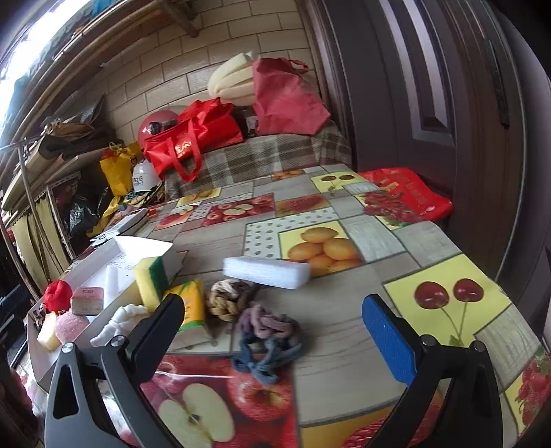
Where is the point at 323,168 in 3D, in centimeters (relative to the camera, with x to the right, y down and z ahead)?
(15.1, -19.3, 59.9)

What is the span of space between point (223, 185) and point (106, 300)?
652 millimetres

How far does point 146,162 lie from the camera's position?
0.845m

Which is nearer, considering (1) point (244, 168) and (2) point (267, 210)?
(2) point (267, 210)

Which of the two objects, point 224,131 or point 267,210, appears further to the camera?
point 224,131

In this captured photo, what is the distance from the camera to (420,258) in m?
0.208

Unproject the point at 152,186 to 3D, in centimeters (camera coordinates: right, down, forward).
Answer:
(-56.9, -22.2, 87.2)

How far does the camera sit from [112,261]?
1.222 feet

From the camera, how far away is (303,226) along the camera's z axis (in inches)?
13.41

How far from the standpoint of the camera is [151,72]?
79.3 centimetres

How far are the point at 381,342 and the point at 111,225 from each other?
34.13 inches

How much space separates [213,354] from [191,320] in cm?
3.8

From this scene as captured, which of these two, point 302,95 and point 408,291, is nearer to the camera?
point 408,291

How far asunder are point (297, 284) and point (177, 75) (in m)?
1.232

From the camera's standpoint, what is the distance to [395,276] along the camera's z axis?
0.200m

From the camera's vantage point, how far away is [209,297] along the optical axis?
210 mm

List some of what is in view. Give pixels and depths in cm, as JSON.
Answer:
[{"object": "glossy fruit-print tablecloth", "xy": [430, 241], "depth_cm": 22.3}]

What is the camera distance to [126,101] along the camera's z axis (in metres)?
0.855
